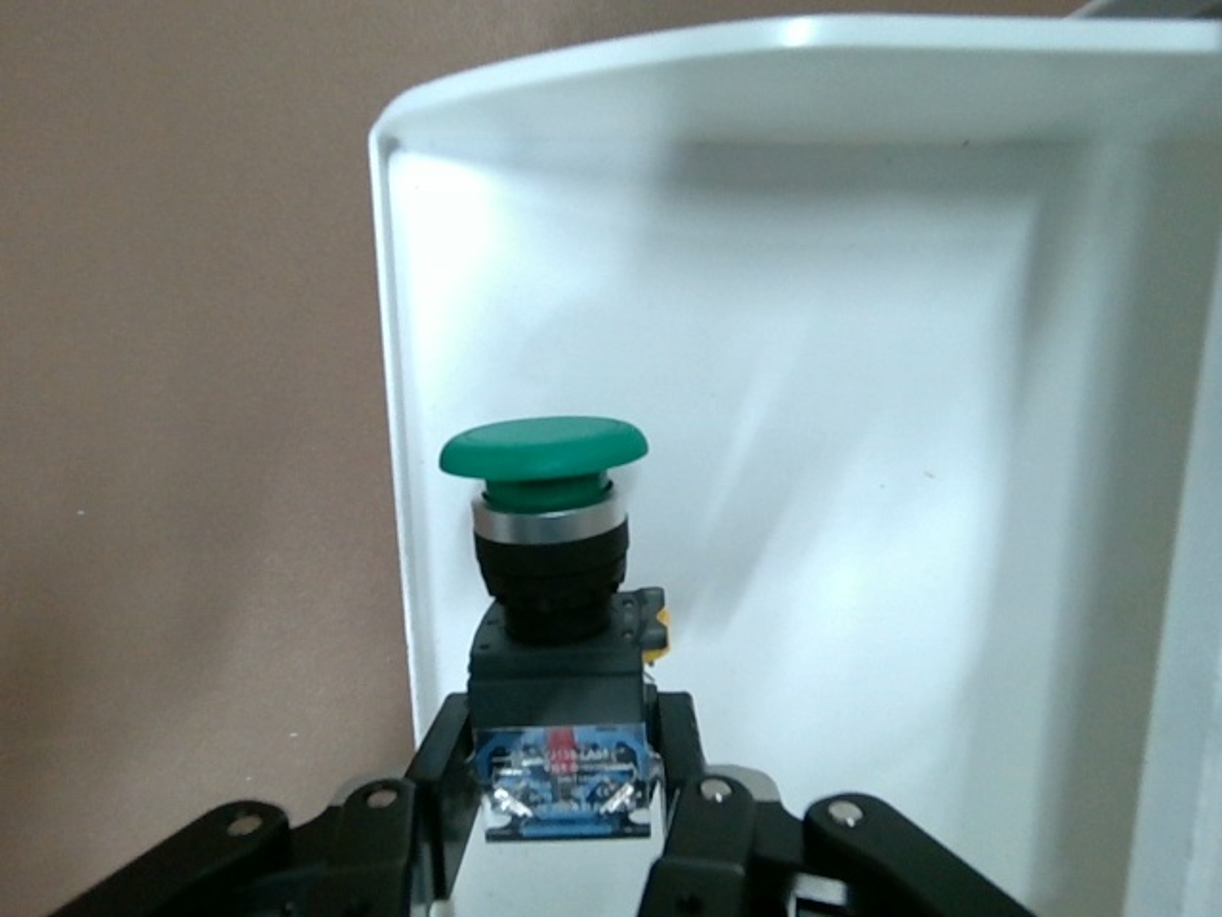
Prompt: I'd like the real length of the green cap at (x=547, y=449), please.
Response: 3.5 cm

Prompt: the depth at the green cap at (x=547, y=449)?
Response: 13.2 cm

